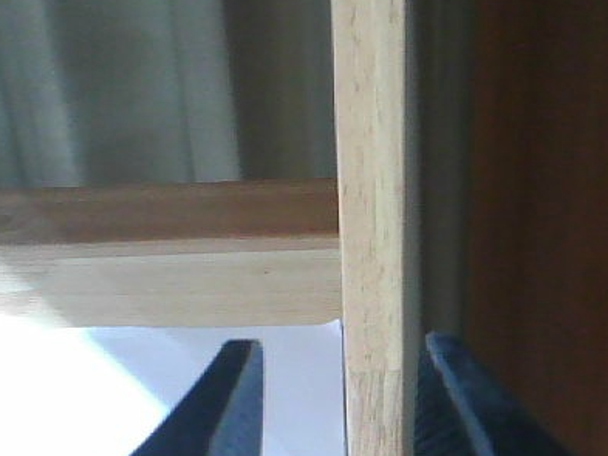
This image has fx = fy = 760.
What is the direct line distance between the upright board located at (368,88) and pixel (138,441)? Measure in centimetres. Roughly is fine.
20
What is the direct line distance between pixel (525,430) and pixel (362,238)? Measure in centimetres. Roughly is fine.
8
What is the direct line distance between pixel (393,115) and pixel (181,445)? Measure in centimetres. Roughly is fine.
8
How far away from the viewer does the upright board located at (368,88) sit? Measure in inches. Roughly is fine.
6
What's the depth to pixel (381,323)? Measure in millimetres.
164
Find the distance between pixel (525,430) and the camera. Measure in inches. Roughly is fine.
3
